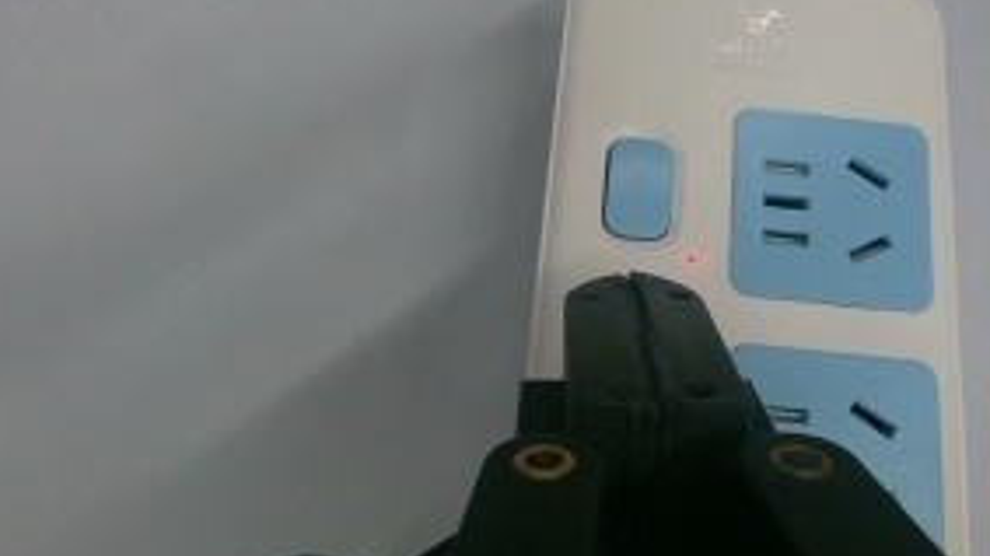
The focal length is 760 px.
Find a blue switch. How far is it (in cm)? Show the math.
Position in the image: (638, 187)
Endpoints: (638, 141), (638, 239)
Size in the image = 239 - 141 = 98 px
Physical size ~ 1.7 cm
Distance = focal length * physical size / size in the image = 760 * 1.7 / 98 = 13.2 cm
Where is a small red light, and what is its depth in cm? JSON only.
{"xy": [690, 257], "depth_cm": 12.4}
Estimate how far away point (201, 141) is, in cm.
15.8
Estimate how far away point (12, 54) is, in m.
0.162
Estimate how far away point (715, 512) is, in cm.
7.9
